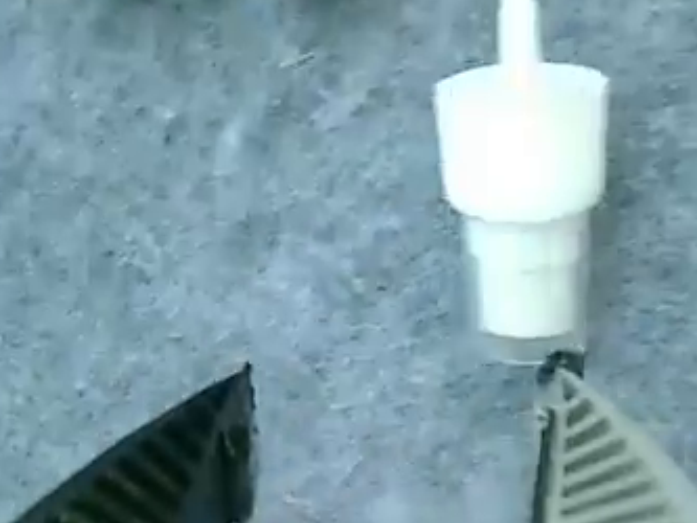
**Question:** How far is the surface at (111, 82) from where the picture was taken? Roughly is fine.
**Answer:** 16 cm

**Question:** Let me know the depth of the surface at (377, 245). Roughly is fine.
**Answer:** 16 cm

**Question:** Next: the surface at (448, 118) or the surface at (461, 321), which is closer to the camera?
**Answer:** the surface at (448, 118)

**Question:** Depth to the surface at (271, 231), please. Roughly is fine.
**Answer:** 16 cm

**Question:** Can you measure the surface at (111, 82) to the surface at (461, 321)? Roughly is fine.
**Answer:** 7 cm

